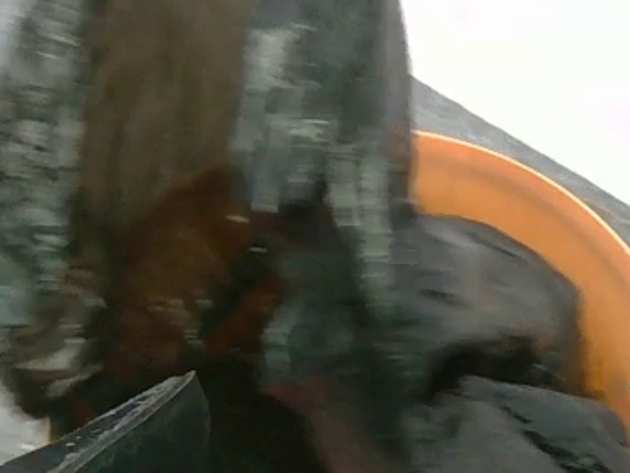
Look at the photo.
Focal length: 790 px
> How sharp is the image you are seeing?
Blurry, with motion blur
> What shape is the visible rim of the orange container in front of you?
The visible rim is curved, like part of a circle.
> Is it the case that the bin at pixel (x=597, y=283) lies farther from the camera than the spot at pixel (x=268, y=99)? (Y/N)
Y
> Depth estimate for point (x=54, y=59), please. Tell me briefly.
The depth is 20.0 cm.
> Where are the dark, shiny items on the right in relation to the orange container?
The dark, shiny items are in the orange container.
